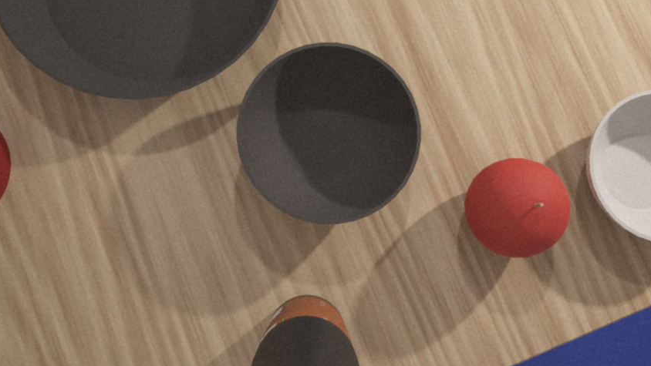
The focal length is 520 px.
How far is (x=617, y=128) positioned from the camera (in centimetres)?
44.7

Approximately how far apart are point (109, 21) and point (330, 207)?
252 mm

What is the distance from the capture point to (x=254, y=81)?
0.397 metres

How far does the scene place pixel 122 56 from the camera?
1.463 feet

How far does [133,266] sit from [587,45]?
1.455 ft

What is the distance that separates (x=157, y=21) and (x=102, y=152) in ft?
0.404

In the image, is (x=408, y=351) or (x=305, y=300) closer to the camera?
(x=305, y=300)

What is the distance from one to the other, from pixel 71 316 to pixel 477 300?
1.113ft

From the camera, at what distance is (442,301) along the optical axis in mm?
438

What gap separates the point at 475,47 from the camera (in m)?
0.460

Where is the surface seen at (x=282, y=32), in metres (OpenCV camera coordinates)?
(-0.038, -0.133, 0.456)

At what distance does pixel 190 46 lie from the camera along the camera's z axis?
1.471ft

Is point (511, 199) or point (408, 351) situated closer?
point (511, 199)

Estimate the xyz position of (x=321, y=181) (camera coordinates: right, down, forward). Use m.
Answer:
(-0.004, -0.001, 0.440)

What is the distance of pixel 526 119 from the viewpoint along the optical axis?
1.493ft

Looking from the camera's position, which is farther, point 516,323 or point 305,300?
point 516,323

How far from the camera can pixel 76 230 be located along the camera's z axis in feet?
1.426

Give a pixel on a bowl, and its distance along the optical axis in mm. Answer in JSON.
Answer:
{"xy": [636, 165], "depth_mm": 450}
